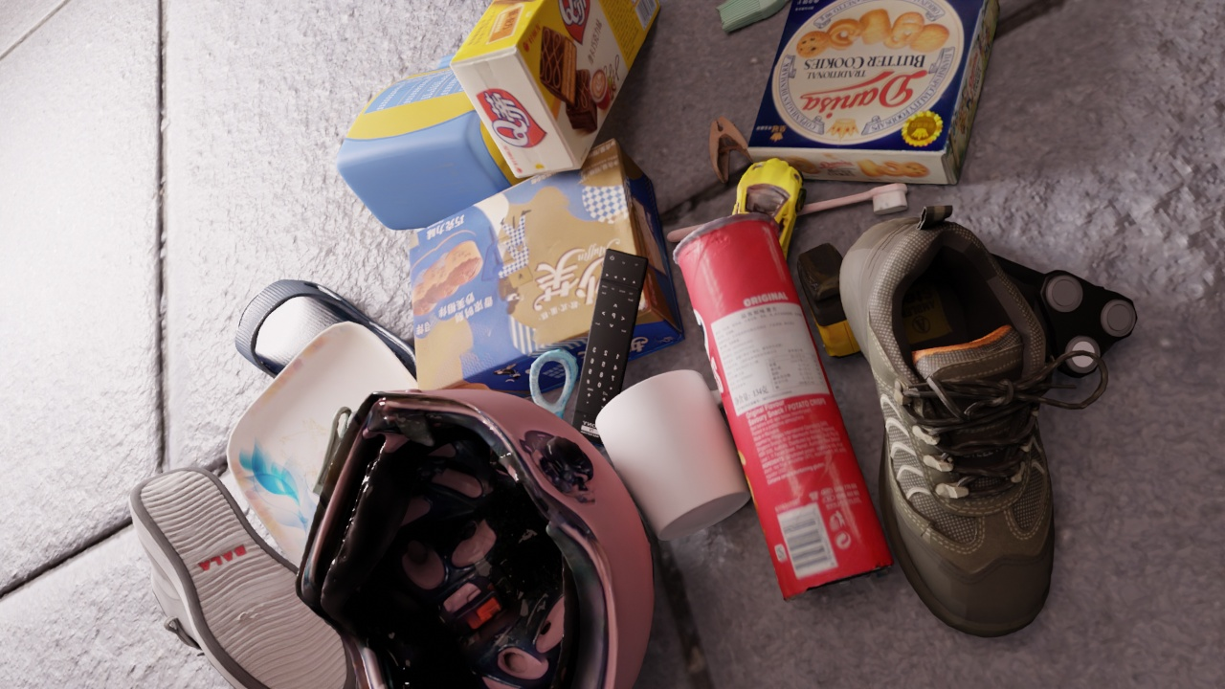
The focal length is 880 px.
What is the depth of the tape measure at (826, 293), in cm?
57.5
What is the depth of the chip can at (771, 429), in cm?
54.9
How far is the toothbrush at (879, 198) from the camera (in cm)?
64.6
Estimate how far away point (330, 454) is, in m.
0.704
